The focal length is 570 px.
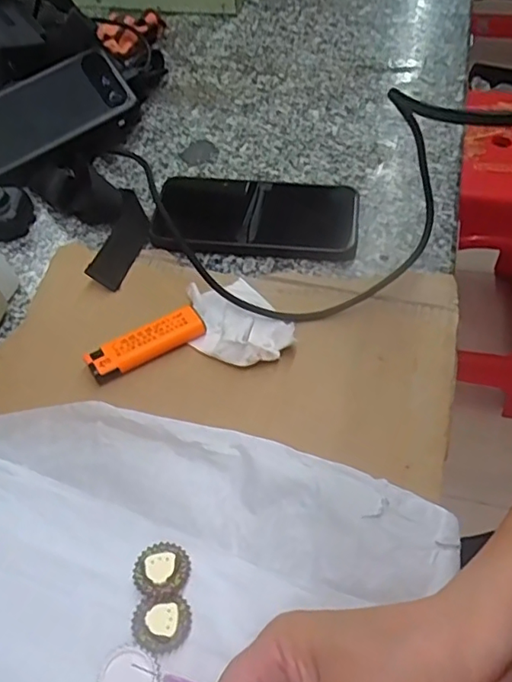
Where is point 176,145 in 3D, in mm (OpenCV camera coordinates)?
(-75, -185, 557)

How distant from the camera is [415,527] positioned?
0.298 metres

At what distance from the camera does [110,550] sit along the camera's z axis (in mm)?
304

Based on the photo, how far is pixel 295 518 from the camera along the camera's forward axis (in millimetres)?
302

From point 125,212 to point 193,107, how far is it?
0.182 meters

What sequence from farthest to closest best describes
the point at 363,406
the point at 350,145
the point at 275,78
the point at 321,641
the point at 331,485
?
the point at 275,78 > the point at 350,145 > the point at 363,406 > the point at 331,485 > the point at 321,641

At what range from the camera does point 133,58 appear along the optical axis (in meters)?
0.676

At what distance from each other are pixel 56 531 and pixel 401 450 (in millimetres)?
201

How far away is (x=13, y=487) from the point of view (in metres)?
0.327

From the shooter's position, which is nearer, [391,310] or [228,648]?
[228,648]

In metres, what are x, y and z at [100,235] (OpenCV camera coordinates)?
(-0.128, -0.086, 0.480)

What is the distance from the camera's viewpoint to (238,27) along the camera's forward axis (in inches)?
27.60

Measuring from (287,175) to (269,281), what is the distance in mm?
133

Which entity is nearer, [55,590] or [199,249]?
[55,590]

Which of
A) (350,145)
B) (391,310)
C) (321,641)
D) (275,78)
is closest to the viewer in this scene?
(321,641)

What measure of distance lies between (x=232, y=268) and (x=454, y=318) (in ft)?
0.554

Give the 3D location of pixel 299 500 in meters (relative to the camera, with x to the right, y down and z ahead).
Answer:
(0.023, 0.087, 0.306)

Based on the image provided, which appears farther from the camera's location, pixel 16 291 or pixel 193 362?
pixel 16 291

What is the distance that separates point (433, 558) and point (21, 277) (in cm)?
35.9

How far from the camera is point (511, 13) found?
6.895 feet

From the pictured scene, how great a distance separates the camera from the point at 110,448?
12.90 inches

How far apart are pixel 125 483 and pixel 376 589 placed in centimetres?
14.7

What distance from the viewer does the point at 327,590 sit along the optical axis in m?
0.283
